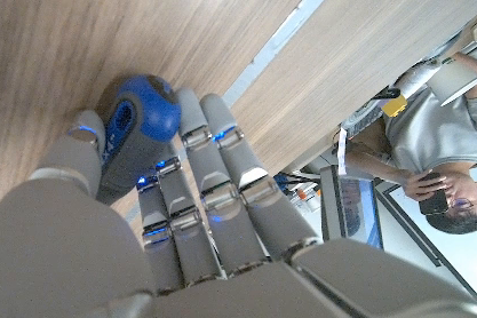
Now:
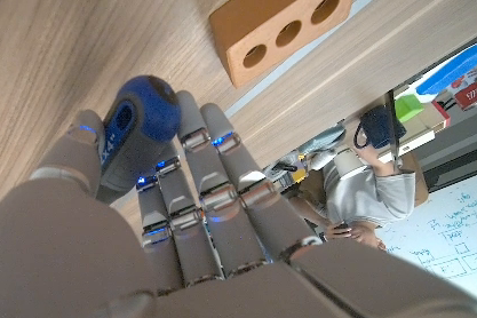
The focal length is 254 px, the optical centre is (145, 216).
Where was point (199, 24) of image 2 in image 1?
out of view
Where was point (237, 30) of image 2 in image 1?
out of view
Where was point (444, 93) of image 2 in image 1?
out of view
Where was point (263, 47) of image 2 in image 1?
out of view
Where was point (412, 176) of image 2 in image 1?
out of view
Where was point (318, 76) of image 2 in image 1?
out of view
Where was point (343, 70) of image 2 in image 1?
out of view
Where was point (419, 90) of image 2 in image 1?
out of view
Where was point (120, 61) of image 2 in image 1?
out of view
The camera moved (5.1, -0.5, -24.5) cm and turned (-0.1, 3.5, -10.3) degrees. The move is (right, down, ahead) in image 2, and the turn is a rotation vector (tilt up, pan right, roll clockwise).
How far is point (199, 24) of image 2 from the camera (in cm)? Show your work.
Same point in image 1: out of view, so can't triangulate
Depth: about 22.0 cm
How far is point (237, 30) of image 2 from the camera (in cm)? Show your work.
Same point in image 1: out of view, so can't triangulate
Depth: about 20.0 cm
